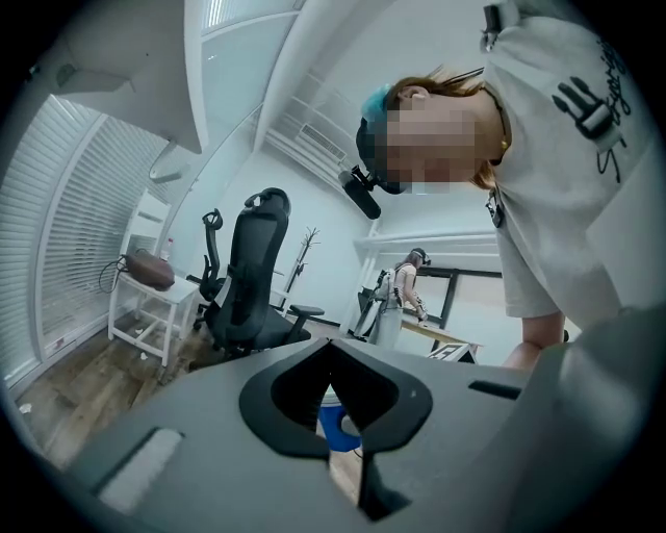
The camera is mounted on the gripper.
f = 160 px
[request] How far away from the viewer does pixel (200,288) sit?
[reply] ~113 cm
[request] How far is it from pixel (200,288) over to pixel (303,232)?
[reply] ~212 cm
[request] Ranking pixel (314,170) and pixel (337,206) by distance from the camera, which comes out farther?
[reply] pixel (337,206)
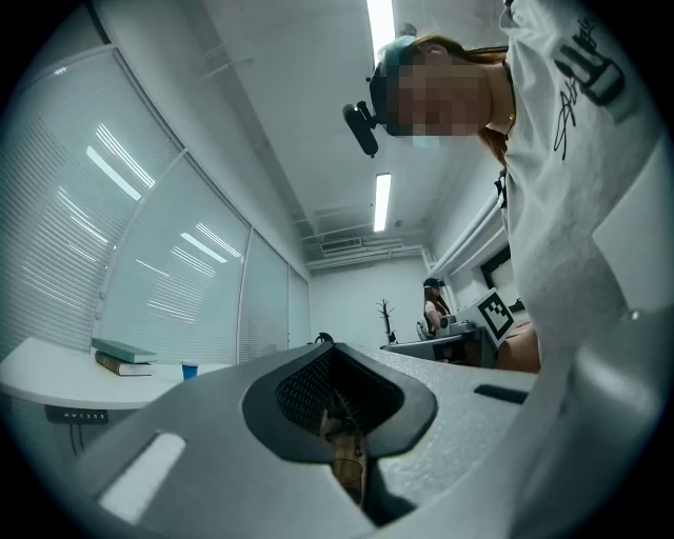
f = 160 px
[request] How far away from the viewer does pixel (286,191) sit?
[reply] ~273 cm
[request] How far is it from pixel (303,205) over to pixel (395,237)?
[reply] ~228 cm
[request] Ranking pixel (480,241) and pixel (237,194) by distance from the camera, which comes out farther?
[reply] pixel (480,241)
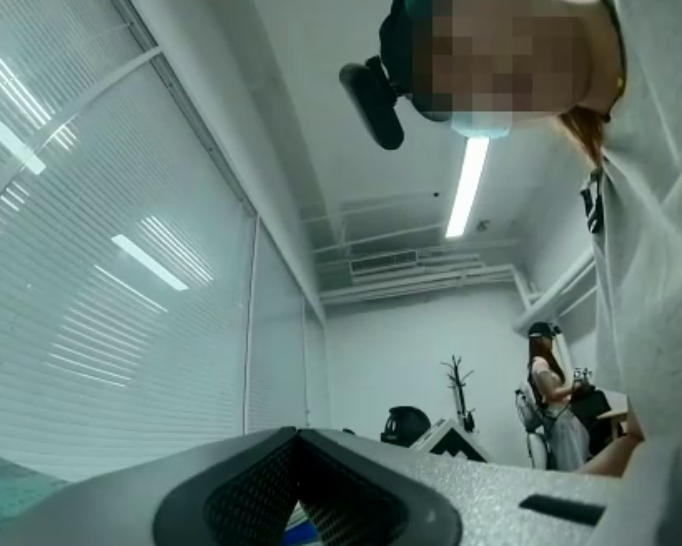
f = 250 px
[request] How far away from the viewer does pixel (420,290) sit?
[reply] ~360 cm
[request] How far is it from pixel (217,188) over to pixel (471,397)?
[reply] ~353 cm
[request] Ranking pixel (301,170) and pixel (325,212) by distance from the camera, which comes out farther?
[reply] pixel (325,212)
